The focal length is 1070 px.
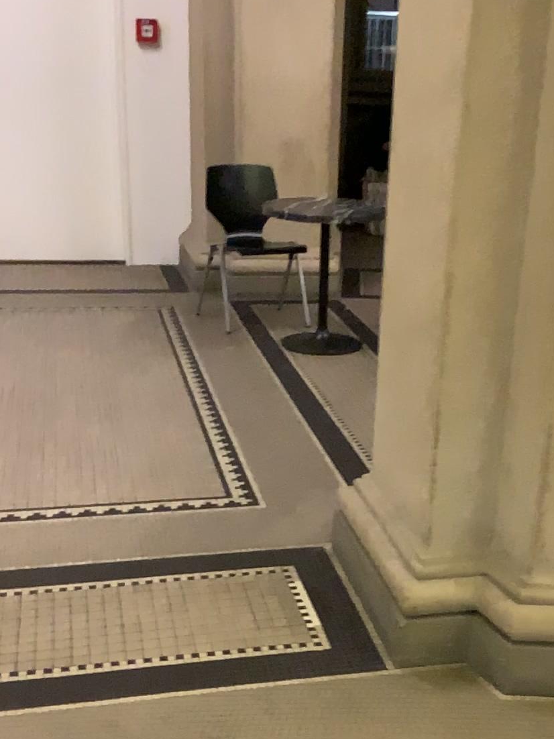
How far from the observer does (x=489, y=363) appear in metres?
2.58

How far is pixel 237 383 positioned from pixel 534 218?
262 centimetres

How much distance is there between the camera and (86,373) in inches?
198

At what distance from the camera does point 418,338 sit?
2.61 meters

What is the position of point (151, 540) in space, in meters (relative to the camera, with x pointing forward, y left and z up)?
(3.32, 0.39, -0.53)

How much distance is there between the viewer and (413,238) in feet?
8.48

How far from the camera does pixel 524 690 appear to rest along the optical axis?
256 cm

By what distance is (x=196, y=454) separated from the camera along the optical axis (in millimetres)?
4028

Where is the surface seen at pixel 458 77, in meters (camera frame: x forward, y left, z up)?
(2.47, -0.41, 0.66)

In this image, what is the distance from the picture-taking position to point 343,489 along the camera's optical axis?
339cm

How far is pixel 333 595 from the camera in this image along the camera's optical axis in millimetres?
2996

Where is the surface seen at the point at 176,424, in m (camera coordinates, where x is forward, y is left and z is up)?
(4.36, 0.40, -0.22)

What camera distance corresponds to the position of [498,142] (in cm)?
246
